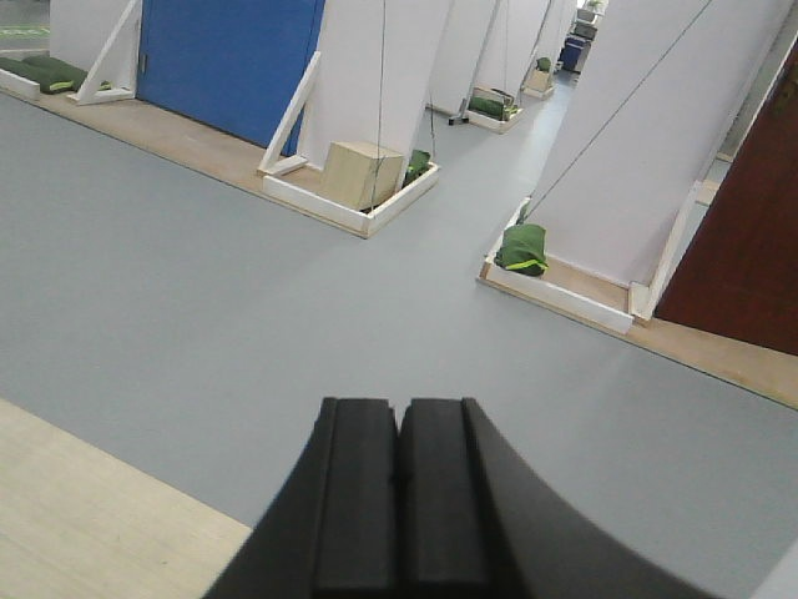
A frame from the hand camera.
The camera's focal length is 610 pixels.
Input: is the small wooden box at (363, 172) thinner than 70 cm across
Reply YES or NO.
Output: YES
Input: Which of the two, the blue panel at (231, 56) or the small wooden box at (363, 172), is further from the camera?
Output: The blue panel is the more distant one.
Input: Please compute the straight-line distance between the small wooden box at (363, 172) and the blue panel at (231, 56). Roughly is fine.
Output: approx 1.08 m
